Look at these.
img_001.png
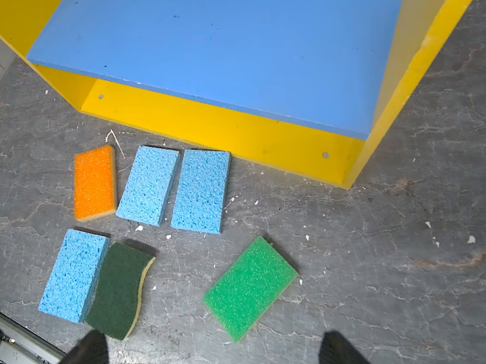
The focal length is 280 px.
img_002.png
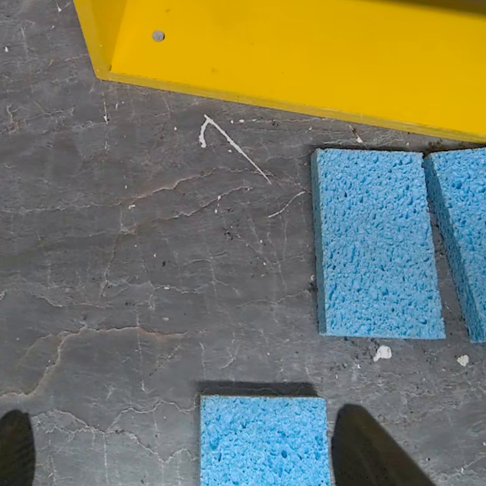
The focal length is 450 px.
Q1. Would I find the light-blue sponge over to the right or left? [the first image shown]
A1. left

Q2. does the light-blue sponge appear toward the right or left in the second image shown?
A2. right

